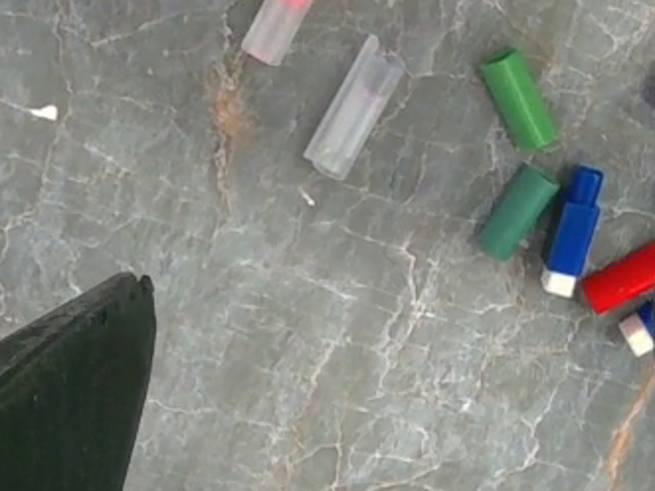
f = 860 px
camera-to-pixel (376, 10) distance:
25.5 cm
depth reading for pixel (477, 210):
27.5 cm
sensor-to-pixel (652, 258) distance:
26.9 cm
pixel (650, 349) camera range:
27.4 cm
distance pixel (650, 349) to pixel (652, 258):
3.0 cm
